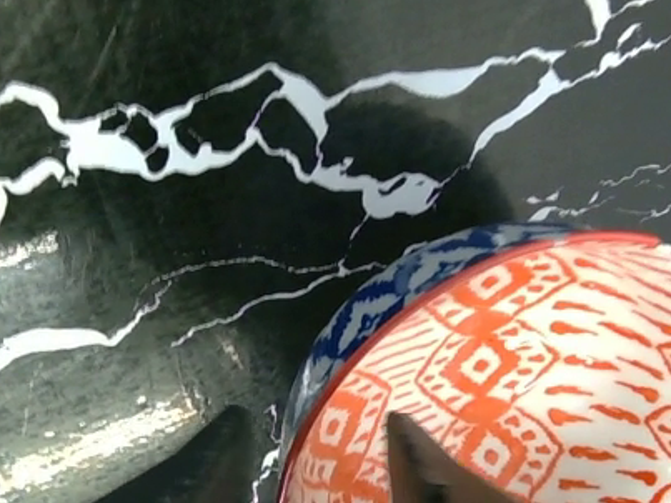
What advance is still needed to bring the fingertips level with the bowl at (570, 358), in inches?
0.9 in

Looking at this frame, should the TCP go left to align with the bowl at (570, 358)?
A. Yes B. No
B

